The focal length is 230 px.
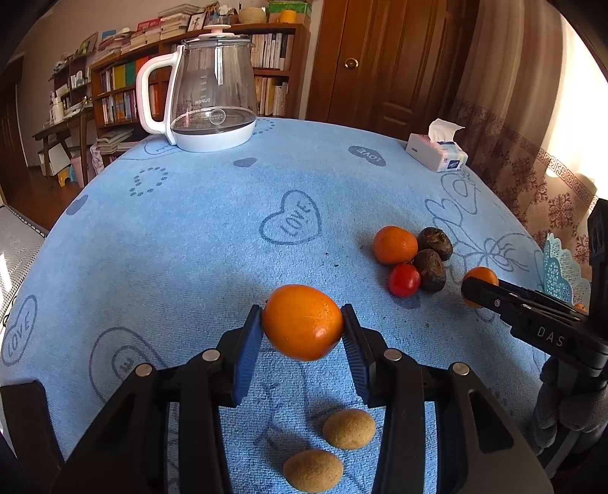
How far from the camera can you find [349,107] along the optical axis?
1.14 metres

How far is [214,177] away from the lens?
259 millimetres

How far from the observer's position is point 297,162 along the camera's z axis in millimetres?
311

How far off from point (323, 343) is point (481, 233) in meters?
0.31

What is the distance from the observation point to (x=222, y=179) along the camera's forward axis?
10.15 inches

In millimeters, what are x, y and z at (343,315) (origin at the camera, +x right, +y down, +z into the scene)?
(20, 31, 110)

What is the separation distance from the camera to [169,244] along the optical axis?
0.18 m

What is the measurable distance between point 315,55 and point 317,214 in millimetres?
1266

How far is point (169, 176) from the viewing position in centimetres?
24.9

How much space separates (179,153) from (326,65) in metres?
1.16

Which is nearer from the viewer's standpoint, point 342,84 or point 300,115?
point 342,84

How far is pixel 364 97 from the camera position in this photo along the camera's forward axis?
1080mm

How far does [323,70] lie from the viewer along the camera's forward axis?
3.334 ft

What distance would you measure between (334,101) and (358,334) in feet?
4.53

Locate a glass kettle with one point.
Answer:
(211,91)

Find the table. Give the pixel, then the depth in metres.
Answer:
(190,228), 0.198 metres

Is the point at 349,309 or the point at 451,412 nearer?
the point at 451,412

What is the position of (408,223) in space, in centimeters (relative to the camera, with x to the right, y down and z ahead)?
(12.5, -3.2, 25.3)

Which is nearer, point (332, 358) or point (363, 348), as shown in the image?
point (363, 348)
